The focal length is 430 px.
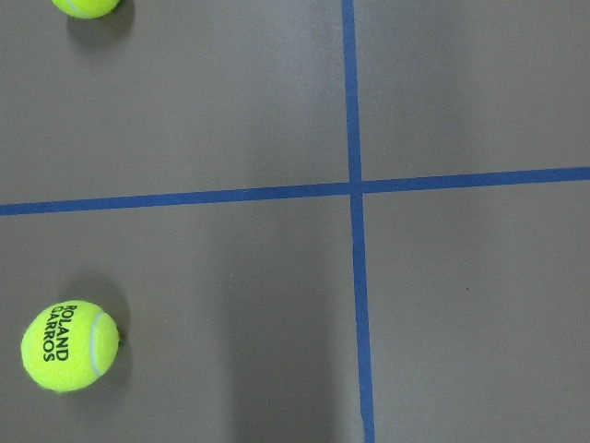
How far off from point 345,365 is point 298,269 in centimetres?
8.6

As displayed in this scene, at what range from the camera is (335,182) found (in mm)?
353

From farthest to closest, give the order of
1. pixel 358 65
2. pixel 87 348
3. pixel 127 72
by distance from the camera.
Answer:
pixel 127 72, pixel 358 65, pixel 87 348

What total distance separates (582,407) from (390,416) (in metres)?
0.142

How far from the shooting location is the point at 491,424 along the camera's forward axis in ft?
1.067

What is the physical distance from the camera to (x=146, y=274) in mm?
372

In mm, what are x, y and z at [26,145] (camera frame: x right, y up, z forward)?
(-251, 70, 396)

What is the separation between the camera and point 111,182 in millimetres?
382

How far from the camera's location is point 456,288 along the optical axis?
13.15 inches

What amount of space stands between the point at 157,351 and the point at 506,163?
32.7cm

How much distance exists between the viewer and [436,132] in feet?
1.124

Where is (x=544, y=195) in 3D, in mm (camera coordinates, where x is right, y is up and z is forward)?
(193, 19, 328)

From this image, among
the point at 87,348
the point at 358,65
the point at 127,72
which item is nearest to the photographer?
the point at 87,348

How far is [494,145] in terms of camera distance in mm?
336

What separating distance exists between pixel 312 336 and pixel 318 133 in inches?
6.62

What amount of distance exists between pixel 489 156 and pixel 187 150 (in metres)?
0.250

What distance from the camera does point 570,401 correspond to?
31.8 cm

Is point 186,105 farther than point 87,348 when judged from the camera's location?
Yes

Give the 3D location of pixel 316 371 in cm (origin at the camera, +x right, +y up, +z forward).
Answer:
(1.7, -12.3, 34.6)

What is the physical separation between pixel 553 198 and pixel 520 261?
5.5 cm

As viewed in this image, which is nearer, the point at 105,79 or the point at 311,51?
the point at 311,51

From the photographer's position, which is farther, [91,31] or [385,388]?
[91,31]

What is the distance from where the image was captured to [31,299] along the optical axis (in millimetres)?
387
